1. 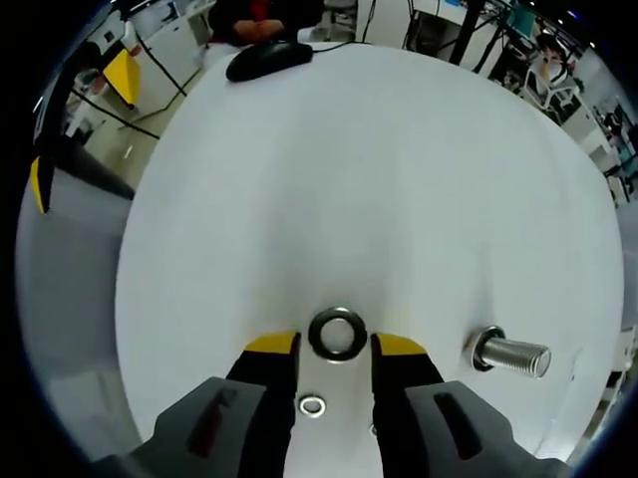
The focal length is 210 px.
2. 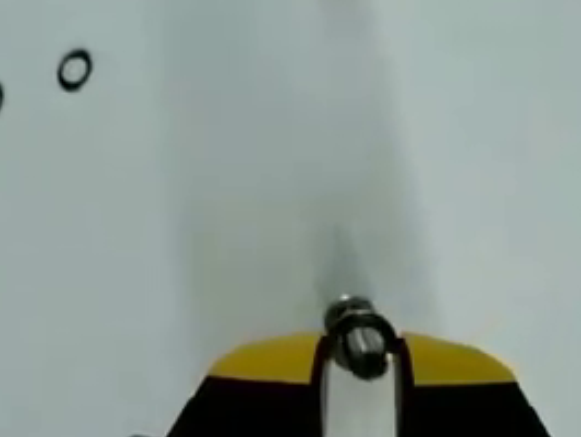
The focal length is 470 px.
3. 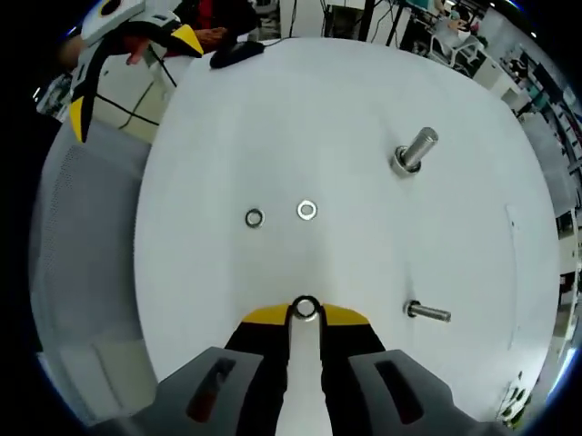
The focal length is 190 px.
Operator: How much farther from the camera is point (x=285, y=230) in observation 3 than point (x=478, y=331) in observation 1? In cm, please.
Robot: 6.1 centimetres
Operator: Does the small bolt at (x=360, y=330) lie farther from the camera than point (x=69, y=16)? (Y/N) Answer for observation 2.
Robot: N
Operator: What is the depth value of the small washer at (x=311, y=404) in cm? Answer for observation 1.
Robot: 11.1 centimetres
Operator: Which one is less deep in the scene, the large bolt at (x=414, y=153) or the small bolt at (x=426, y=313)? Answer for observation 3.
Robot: The small bolt
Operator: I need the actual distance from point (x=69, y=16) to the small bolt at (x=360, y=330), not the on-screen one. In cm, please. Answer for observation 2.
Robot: 17.6 centimetres
